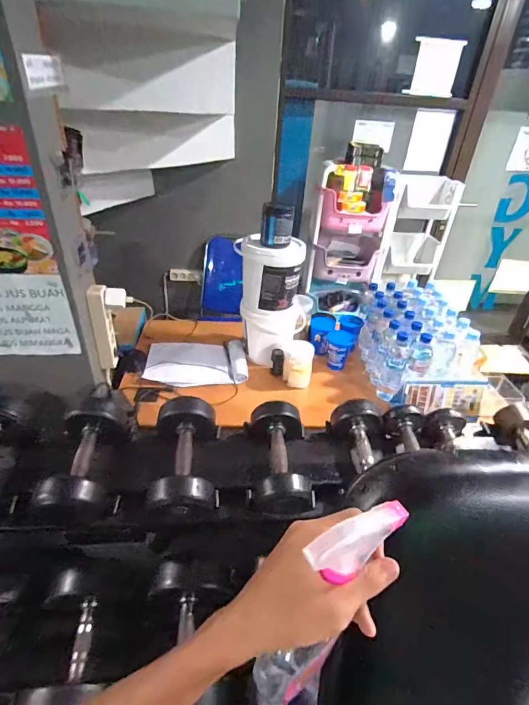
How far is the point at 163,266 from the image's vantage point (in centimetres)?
237.6

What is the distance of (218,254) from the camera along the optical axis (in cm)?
262.1

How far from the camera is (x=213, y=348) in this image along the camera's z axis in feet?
4.724

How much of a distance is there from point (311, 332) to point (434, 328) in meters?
0.421

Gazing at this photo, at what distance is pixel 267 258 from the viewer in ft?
3.801

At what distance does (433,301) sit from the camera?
1391 millimetres

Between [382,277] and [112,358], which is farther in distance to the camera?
[382,277]

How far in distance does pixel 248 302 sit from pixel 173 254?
130.6cm

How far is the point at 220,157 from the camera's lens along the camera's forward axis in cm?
214.7

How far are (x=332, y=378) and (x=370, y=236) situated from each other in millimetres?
1331

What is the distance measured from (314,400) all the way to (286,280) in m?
0.398

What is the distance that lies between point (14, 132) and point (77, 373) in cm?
59.9

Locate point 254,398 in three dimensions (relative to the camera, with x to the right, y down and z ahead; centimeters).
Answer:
(-3.2, 15.1, 127.0)

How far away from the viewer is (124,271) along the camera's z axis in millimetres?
2228

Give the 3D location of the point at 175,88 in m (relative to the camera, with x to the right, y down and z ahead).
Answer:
(-0.339, -1.003, 1.480)

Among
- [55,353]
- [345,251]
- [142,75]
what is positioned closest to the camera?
[55,353]

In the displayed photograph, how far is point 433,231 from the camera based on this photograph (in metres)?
2.587

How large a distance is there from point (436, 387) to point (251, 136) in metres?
1.731

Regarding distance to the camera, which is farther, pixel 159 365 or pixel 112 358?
pixel 159 365

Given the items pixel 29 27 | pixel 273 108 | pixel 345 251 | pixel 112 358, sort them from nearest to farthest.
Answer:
pixel 29 27
pixel 112 358
pixel 273 108
pixel 345 251

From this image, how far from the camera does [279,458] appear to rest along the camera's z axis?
875mm

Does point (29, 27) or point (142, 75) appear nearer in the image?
point (29, 27)

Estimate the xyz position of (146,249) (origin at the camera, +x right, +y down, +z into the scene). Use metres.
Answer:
(-0.687, -0.597, 2.256)
